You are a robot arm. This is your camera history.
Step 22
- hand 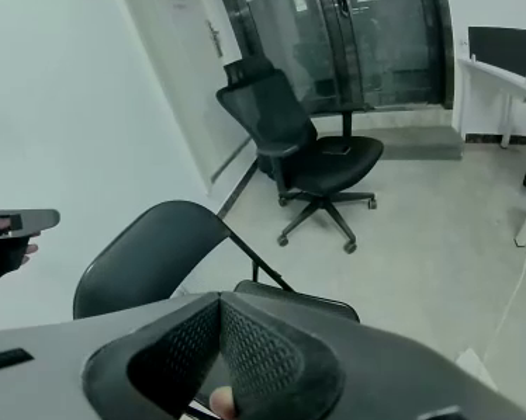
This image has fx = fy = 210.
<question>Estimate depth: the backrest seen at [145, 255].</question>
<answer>0.428 m</answer>
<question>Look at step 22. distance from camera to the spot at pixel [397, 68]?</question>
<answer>1.551 m</answer>
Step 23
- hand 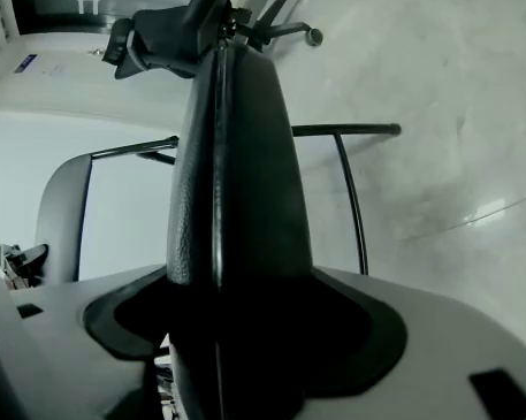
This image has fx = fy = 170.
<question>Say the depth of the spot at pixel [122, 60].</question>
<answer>0.633 m</answer>
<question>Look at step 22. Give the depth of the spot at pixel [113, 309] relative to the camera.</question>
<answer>0.347 m</answer>
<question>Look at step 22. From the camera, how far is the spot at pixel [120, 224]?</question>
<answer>0.860 m</answer>
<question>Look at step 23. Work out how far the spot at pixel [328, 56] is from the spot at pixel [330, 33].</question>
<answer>0.115 m</answer>
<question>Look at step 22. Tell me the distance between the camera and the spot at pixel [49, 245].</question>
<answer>0.563 m</answer>
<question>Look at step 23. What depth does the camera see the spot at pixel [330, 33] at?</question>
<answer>0.449 m</answer>
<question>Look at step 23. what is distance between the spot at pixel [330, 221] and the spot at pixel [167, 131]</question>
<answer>1.101 m</answer>
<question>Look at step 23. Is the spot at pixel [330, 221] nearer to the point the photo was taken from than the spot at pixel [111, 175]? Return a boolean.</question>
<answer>true</answer>
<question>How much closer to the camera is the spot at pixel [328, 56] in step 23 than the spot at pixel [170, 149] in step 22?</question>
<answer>0.633 m</answer>
